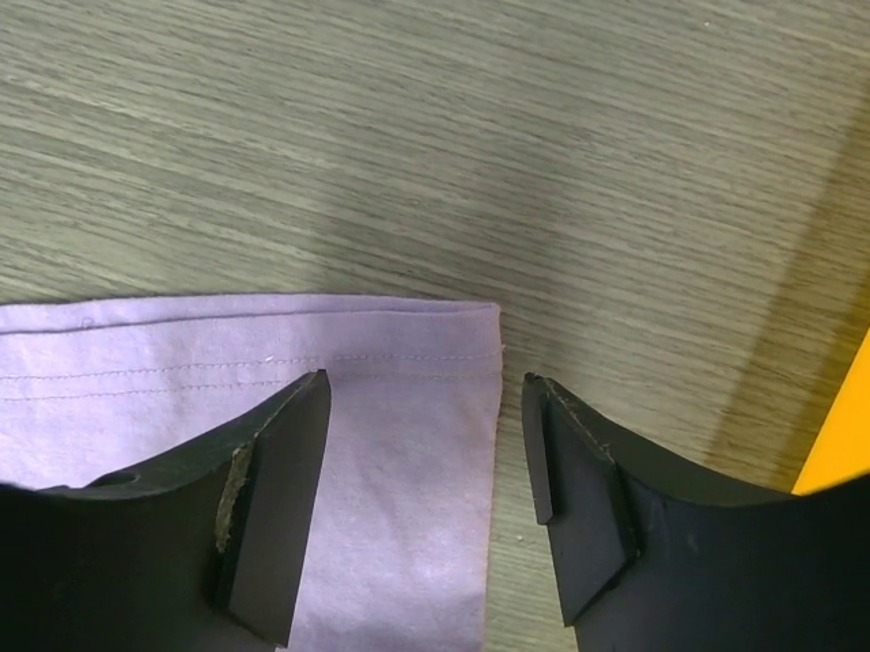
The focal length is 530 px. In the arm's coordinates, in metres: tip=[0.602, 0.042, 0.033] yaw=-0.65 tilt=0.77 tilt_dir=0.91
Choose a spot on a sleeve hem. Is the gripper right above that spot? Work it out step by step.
Sleeve hem: at (204, 360)
Going straight down, the gripper lands at: (427, 382)
Gap right in the picture ≈ -0.066 m
Gap up in the picture ≈ 0.005 m
Picture right, in the arm's axes = (cos(yaw), sin(yaw)) = (cos(-0.65), sin(-0.65)) = (0.796, -0.605)
Picture up, in the arm's axes = (-sin(yaw), cos(yaw)) = (0.605, 0.796)
Move = gap right × picture right + gap up × picture up = -0.066 × (0.796, -0.605) + 0.005 × (0.605, 0.796) = (-0.050, 0.044) m
New position = tip + move = (0.602, 0.042) + (-0.050, 0.044) = (0.552, 0.086) m
Distance to move = √((-0.050)² + 0.044²) = 0.067 m
Lined up (within 0.02 m)? 0.067 ≥ 0.02, so no
